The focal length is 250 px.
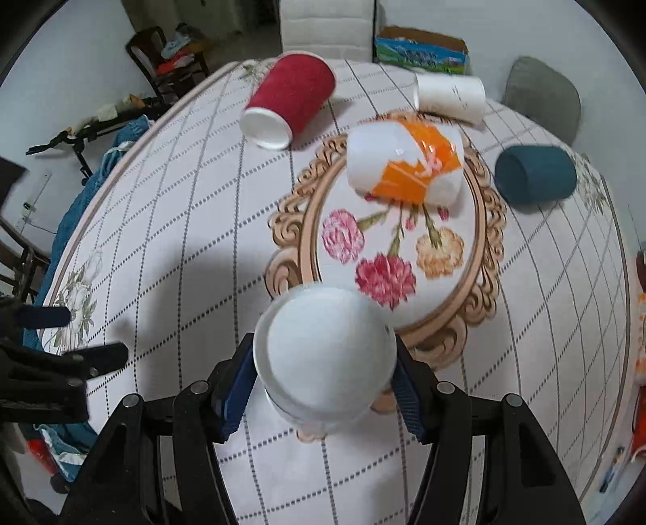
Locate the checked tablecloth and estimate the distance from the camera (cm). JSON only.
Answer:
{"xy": [181, 201], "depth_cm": 22.5}

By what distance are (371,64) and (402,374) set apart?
0.472 meters

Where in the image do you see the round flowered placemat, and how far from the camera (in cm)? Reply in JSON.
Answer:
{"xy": [480, 258], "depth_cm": 18.4}

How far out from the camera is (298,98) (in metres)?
0.190

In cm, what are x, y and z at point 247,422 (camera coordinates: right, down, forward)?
(-5.5, 10.7, 15.2)

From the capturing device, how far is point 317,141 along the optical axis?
0.784ft

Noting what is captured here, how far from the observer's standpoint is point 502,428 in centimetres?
5.0

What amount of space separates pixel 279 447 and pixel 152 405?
0.117 meters

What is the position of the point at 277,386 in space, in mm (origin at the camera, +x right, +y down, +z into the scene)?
(-16, 39, 81)

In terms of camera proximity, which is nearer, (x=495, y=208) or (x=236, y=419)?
(x=236, y=419)

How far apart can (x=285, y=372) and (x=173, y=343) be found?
145 millimetres

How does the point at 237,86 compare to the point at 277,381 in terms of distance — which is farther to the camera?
the point at 237,86

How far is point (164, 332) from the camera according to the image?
17.8 centimetres

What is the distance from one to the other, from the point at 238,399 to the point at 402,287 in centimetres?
14.3

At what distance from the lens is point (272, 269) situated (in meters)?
0.191

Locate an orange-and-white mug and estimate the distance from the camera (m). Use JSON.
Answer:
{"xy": [408, 165], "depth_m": 0.151}

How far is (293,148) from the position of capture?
0.237 meters

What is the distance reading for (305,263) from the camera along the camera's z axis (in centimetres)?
19.1

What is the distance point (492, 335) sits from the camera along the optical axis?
0.162m

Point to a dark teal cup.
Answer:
(535, 173)

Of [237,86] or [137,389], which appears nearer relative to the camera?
[137,389]

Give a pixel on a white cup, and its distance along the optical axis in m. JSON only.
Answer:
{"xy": [325, 355], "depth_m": 0.086}

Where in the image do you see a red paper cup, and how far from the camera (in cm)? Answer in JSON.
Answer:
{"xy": [291, 105], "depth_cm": 18.9}
